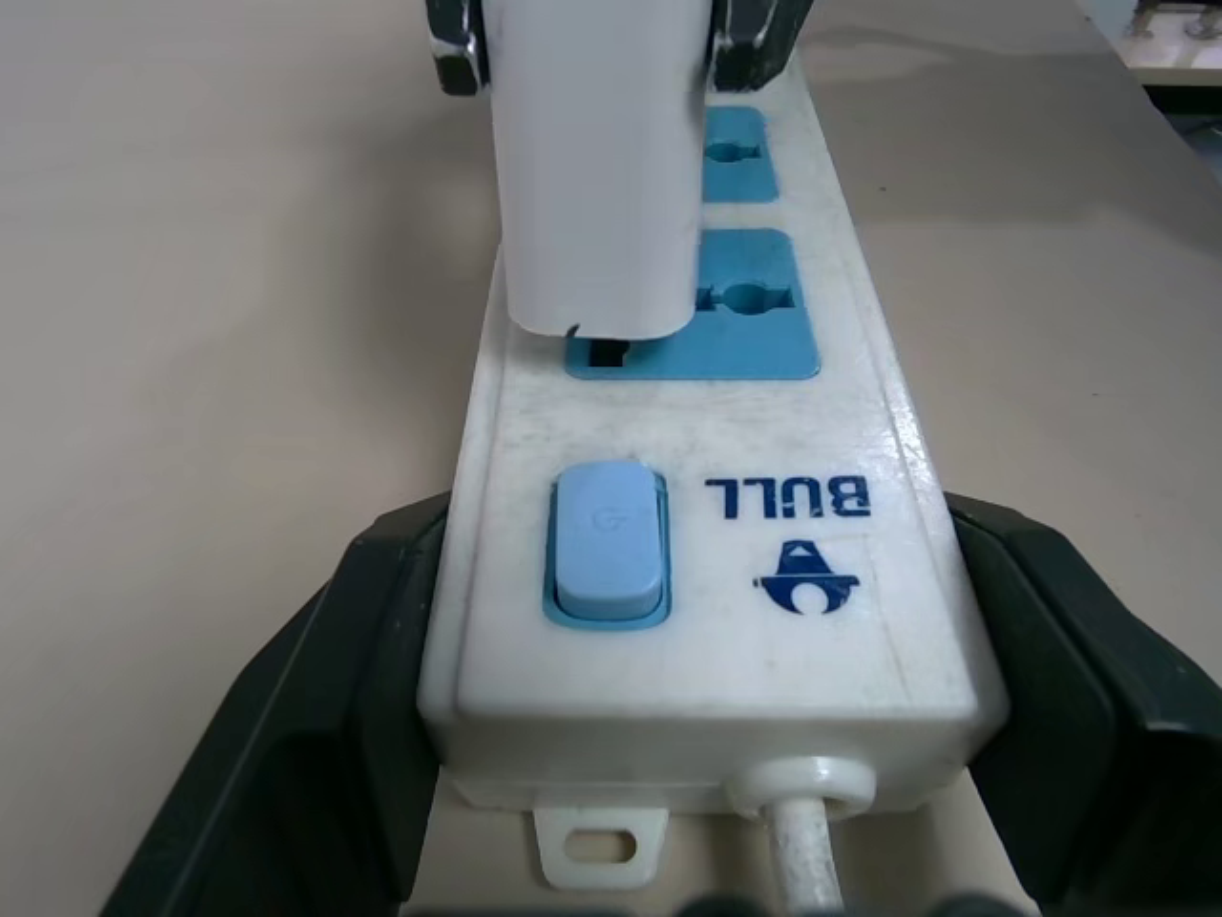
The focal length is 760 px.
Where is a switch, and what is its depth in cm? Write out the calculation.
Pixel: (608, 545)
Edge pixels: (554, 540), (663, 540)
Span in the image = 663 - 554 = 109 px
True span ≈ 1.1 cm
Distance from the camera = focal length · true span / span in the image = 760 · 1.1 / 109 = 7.7 cm
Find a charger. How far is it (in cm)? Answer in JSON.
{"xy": [589, 161], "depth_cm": 7.4}
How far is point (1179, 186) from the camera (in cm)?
19.0
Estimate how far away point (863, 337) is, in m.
0.102
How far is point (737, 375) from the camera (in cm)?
9.6
